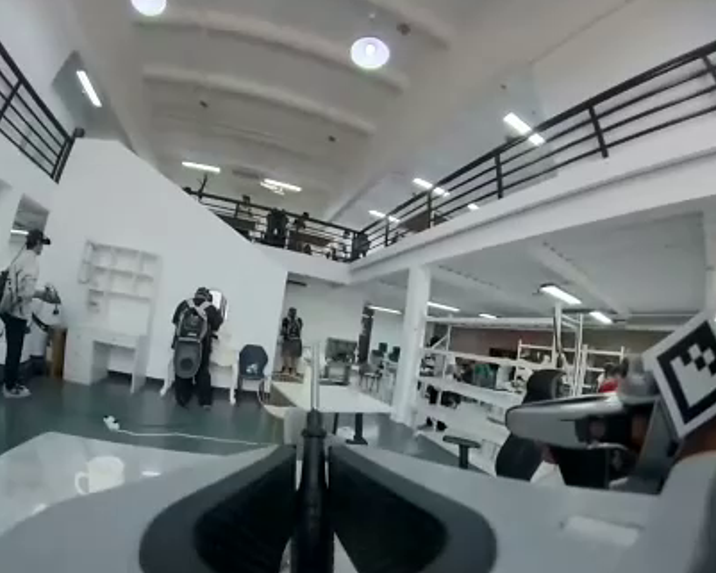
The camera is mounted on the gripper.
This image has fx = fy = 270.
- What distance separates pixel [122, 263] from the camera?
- 2.99 metres
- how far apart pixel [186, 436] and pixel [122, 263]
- 2.71 metres
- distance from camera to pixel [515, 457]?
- 1.28 metres
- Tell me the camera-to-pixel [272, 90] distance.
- 5.30 metres
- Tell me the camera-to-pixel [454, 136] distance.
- 5.59 metres
